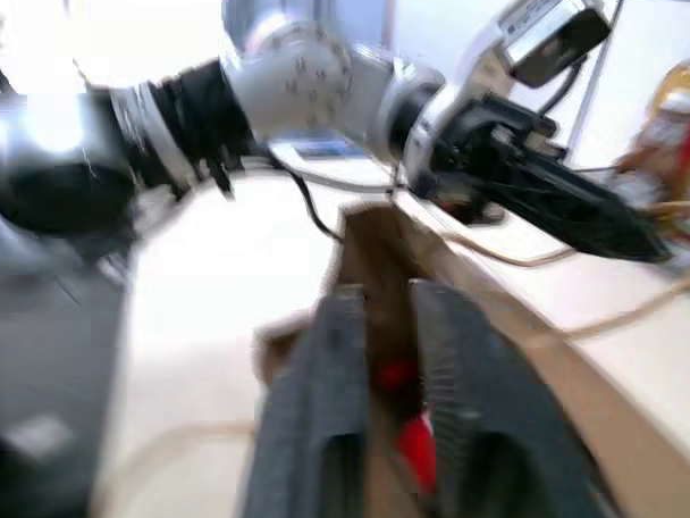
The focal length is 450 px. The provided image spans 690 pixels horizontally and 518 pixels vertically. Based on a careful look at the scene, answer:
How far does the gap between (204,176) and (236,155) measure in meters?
0.025

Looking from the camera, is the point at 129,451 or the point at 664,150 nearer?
the point at 129,451

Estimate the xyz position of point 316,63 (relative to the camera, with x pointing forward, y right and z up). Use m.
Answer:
(0.247, -0.016, 0.109)

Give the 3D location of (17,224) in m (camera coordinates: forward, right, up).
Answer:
(0.240, -0.180, 0.019)

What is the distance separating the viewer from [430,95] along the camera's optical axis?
0.809ft

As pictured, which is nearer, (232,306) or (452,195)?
(452,195)

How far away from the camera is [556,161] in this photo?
0.692ft

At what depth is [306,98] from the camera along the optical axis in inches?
10.13

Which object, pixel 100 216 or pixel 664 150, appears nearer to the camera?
pixel 100 216

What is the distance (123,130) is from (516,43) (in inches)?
8.32

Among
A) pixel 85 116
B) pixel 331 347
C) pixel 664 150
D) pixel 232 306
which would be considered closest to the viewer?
pixel 331 347

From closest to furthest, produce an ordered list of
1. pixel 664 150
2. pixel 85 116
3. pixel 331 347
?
pixel 331 347 → pixel 85 116 → pixel 664 150

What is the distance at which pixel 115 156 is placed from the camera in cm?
24.3

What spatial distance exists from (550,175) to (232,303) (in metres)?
0.311

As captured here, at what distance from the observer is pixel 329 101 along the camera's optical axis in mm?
261

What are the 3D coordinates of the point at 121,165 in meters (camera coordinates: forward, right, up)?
(0.245, -0.124, 0.052)

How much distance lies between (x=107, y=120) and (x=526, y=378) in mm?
258

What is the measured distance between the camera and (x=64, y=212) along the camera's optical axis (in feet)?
0.792

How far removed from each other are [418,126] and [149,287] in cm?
32.7

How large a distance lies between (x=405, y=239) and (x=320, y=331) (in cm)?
17.9

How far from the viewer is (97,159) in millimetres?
236

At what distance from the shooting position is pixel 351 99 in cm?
26.4

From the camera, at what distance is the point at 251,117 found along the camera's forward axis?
26.0 centimetres
